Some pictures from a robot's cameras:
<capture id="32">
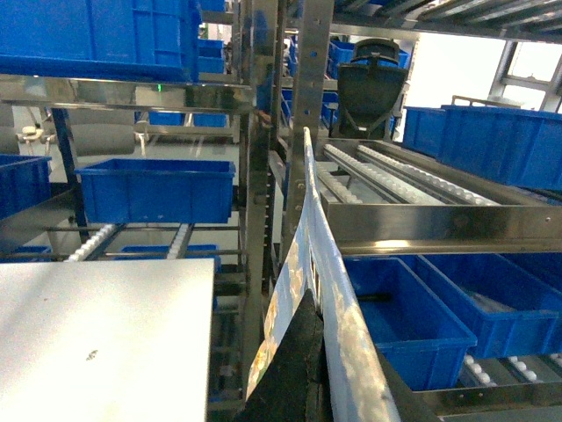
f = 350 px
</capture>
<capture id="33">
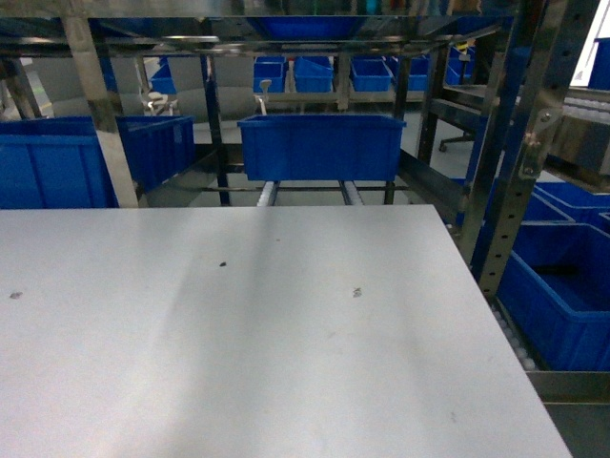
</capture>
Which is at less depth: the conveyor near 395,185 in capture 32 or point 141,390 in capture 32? point 141,390 in capture 32
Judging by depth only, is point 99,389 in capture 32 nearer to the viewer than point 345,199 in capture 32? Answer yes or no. Yes
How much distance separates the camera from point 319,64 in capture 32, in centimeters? 60.5
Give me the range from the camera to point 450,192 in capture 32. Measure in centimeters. 87.5
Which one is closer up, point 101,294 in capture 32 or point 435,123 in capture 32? point 101,294 in capture 32
